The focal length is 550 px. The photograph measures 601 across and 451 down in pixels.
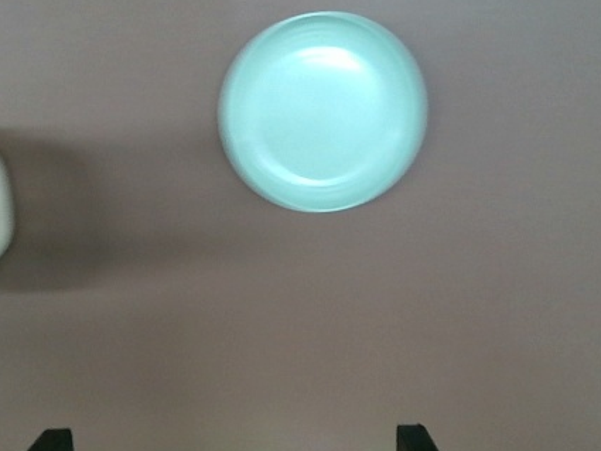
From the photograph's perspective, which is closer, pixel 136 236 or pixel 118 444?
pixel 136 236

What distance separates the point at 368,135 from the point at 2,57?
1.269 ft

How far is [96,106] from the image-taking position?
56.4 centimetres

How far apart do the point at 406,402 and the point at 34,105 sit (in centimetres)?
55.2

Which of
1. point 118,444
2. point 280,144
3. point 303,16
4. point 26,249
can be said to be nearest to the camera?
point 303,16

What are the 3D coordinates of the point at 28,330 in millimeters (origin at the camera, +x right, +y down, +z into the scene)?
(-329, 127, 642)

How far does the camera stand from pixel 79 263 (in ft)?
2.024

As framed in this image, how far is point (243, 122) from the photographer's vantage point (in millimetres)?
560

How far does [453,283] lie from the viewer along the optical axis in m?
0.633

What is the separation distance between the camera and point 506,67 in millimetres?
562

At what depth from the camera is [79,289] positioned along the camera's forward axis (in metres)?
0.627

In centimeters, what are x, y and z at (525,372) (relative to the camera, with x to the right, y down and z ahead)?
(27.3, 17.9, 67.1)

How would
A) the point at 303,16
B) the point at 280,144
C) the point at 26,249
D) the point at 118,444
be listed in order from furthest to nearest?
the point at 118,444 → the point at 26,249 → the point at 280,144 → the point at 303,16

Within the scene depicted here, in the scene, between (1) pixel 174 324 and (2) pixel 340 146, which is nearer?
(2) pixel 340 146

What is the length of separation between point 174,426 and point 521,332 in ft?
1.454

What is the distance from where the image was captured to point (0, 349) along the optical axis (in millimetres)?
649

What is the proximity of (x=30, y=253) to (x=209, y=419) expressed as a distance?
0.983 feet

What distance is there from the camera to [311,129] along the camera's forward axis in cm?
56.9

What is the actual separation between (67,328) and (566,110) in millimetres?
611

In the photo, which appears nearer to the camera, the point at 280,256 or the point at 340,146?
the point at 340,146

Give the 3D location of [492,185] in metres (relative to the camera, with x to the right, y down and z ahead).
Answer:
(0.207, -0.043, 0.599)

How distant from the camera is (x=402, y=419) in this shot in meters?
0.689

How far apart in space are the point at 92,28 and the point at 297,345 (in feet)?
1.366
